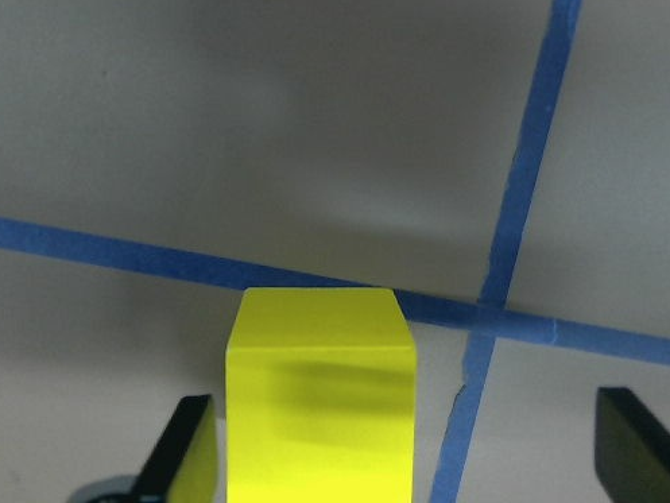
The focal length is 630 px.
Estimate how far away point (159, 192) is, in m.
0.200
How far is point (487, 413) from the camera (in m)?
0.217
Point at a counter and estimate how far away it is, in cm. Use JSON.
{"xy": [122, 60], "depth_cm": 19.4}
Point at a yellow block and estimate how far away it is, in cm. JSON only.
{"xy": [320, 395], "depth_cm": 15.9}
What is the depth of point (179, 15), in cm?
19.3
